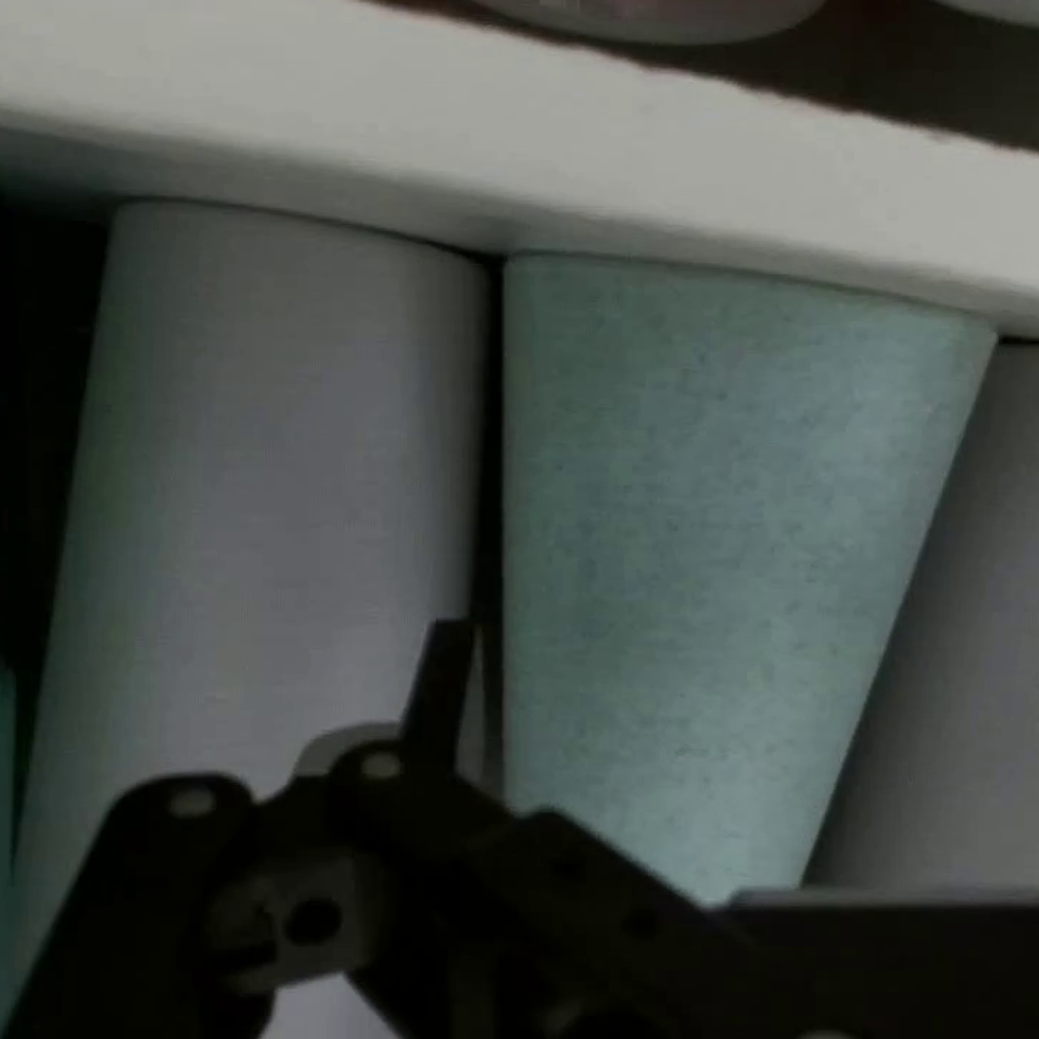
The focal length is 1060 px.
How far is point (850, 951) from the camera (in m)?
0.09
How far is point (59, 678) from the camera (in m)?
0.19
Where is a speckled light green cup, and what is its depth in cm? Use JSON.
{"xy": [739, 406], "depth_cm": 15.7}
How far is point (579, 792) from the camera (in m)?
0.18
